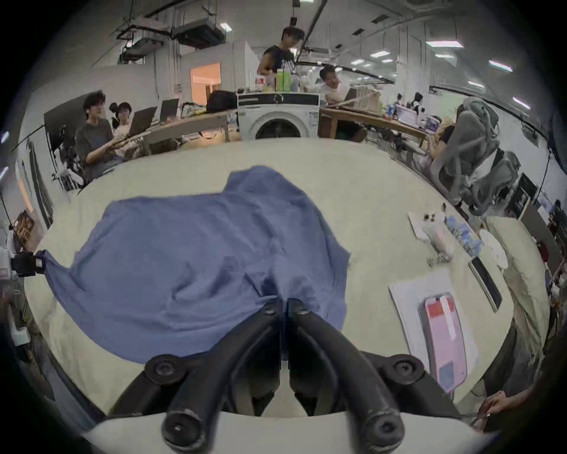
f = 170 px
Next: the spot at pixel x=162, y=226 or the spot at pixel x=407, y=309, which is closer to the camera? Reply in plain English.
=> The spot at pixel x=407, y=309 is nearer the lens.
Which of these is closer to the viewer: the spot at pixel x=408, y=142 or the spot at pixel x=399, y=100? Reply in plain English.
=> The spot at pixel x=408, y=142 sits closer.
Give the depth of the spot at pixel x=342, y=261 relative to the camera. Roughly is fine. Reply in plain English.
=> Approximately 0.24m.
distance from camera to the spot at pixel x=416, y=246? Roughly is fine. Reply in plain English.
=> About 0.27m.
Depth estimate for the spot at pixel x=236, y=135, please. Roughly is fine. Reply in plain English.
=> Depth: 1.19m.
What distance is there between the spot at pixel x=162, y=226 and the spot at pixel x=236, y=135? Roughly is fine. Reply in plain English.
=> 1.17m or so.
